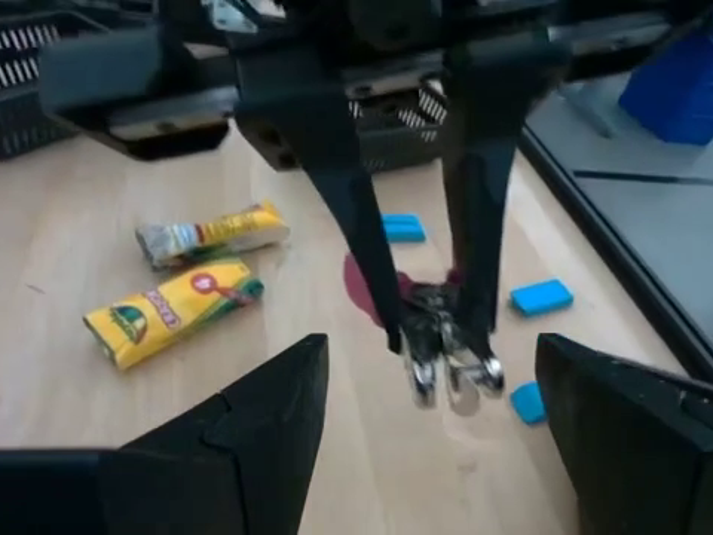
Input: Estimate the camera's range to the spot at pixel column 189, row 315.
Output: ~28.4 centimeters
Input: Of the spot at pixel column 378, row 465 and the spot at pixel column 672, row 150, which lies nearer to the camera?
Output: the spot at pixel column 378, row 465
Input: Camera distance of the spot at pixel column 45, row 122?
Output: ~37.3 centimeters
Input: Work out how far the spot at pixel column 101, row 173 is from the camera's viewpoint.
Output: ~38.5 centimeters
Input: Can you tell how far the spot at pixel column 229, row 179 is from the camera?
Output: ~40.8 centimeters
Input: From where this photo was taken, how far away is the spot at pixel column 556, row 144?
Output: ~256.4 centimeters
